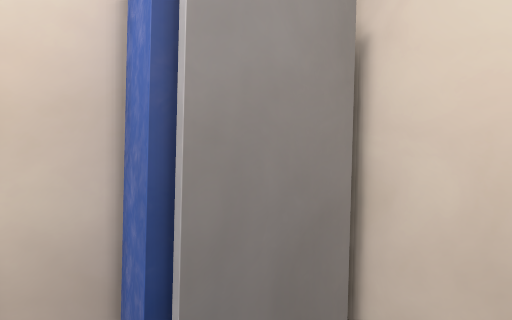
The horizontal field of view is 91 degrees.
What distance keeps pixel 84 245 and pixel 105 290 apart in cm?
11.5

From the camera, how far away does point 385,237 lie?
0.713 m

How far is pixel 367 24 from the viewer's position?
76.6cm

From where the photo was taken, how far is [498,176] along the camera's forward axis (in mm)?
530

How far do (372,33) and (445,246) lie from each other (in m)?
0.615

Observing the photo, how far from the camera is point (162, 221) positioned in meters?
0.431

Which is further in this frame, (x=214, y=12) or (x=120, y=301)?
(x=120, y=301)

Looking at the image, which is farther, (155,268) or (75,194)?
(75,194)

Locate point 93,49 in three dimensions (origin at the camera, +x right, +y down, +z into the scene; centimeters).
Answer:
(-34.5, -23.5, 53.3)

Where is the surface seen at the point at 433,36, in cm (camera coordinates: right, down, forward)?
(44.4, -30.9, 62.8)

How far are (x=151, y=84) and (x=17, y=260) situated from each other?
0.417m

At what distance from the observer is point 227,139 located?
0.448 m

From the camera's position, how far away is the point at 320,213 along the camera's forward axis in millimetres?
611

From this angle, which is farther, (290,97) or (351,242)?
(351,242)

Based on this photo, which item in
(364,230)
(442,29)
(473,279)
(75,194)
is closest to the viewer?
(75,194)

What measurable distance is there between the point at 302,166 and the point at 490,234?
1.391ft

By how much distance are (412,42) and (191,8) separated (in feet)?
1.921

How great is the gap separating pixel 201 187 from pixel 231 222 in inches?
3.55

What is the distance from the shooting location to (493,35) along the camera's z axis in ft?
1.770

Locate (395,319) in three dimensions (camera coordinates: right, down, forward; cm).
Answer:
(38.2, 43.7, 68.8)

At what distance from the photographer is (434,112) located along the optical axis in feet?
2.045

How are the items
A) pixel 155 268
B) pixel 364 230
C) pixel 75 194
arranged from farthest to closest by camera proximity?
pixel 364 230, pixel 75 194, pixel 155 268

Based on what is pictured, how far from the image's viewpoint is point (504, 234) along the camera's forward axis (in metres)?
0.521
